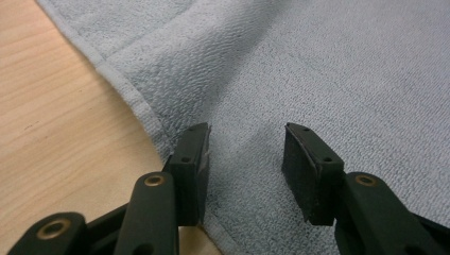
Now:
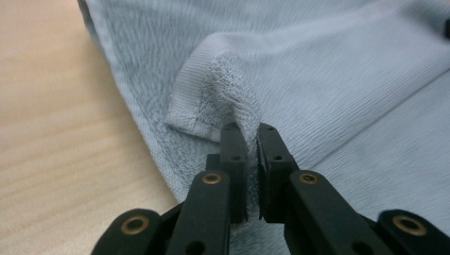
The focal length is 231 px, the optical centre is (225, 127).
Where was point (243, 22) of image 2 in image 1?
out of view
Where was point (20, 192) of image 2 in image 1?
out of view
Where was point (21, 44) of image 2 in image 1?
out of view
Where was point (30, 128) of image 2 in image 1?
out of view
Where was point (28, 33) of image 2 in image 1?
out of view
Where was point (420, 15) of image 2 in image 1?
out of view
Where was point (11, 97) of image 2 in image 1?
out of view
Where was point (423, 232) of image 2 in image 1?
on the gripper
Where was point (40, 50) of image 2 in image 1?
out of view
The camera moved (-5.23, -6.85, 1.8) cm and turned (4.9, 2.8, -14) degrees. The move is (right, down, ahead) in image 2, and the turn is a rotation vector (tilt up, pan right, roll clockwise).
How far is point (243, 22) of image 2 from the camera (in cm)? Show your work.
Same point in image 1: out of view, so can't triangulate
Depth by eye ≈ 18.3 cm
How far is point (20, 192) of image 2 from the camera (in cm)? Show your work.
Same point in image 1: out of view, so can't triangulate
Depth by eye ≈ 9.9 cm
